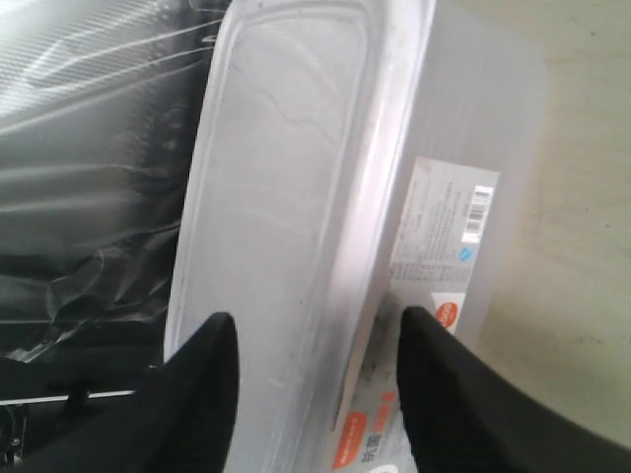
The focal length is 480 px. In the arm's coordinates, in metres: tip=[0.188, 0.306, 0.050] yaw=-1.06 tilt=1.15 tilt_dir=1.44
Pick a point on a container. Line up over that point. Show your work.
Container: at (286, 216)
Spot straight below the gripper: (329, 352)
Error right in the picture ~ -0.021 m
Error up in the picture ~ 0.038 m
Picture right, in the arm's axes = (cos(yaw), sin(yaw)) = (cos(-1.06), sin(-1.06)) = (0.489, -0.872)
Picture up, in the arm's axes = (-sin(yaw), cos(yaw)) = (0.872, 0.489)
Move = error right * picture right + error up * picture up = -0.021 * (0.489, -0.872) + 0.038 * (0.872, 0.489) = (0.023, 0.037) m
New position = tip + move = (0.188, 0.306) + (0.023, 0.037) = (0.211, 0.343) m
Distance to move = sqrt(0.023**2 + 0.037**2) = 0.044 m
Lined up to begin with (within 0.02 m)? 0.044 >= 0.02, so no
